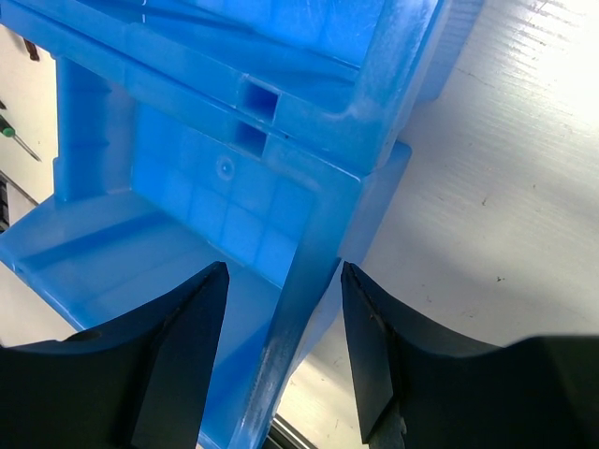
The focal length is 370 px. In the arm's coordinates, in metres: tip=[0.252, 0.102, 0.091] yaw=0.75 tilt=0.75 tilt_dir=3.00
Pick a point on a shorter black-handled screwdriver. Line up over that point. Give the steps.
Shorter black-handled screwdriver: at (7, 130)
Spot straight below the gripper: (359, 220)
Offset right in the image ≈ -0.401 m
Offset up in the image ≈ 0.036 m
Image right, in the arm's axes = (cos(yaw), sin(yaw)) = (cos(0.75), sin(0.75)) = (0.732, 0.682)
Image up, in the arm's axes = (-sin(yaw), cos(yaw)) = (-0.682, 0.732)
Move = offset right × image right + offset up × image up = -0.401 × (0.732, 0.682) + 0.036 × (-0.682, 0.732) = (-0.318, -0.247) m
New position = tip + move = (0.252, 0.102) + (-0.318, -0.247) = (-0.066, -0.145) m
Length of the move = √((-0.318)² + (-0.247)²) = 0.403 m
Lined up already (within 0.02 m)? 0.403 ≥ 0.02, so no
